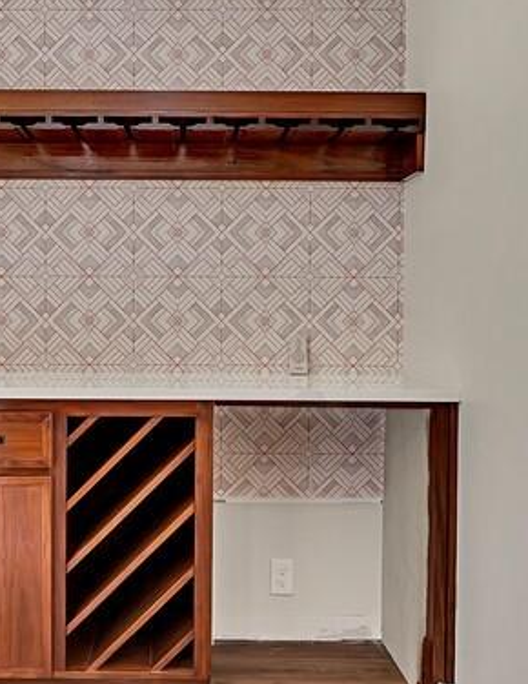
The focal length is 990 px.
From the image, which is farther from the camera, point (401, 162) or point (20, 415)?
point (401, 162)

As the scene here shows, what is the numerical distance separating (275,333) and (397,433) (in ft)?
1.75

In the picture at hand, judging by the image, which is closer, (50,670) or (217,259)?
(50,670)

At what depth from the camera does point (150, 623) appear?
9.66 feet

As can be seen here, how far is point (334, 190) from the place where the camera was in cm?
340

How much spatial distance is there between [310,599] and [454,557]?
80 centimetres

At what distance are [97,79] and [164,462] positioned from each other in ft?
4.53

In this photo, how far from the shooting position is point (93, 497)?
291 centimetres

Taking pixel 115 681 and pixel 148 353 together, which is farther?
pixel 148 353

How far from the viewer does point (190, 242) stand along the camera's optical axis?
3344 mm

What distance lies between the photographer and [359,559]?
3370mm

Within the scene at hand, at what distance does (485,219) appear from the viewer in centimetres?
253

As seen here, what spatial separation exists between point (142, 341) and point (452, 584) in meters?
1.29

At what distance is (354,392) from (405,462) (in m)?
0.48

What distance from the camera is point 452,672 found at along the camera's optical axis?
2684mm

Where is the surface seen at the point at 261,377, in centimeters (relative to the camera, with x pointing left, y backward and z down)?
(1, -337, 12)

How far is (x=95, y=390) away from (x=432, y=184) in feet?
3.96

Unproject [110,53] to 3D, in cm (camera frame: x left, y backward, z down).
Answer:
(52, -333, -97)

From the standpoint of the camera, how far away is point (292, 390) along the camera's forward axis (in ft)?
9.11

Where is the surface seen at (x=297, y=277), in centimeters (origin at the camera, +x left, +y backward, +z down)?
(-11, -339, -22)

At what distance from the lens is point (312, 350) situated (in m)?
3.38
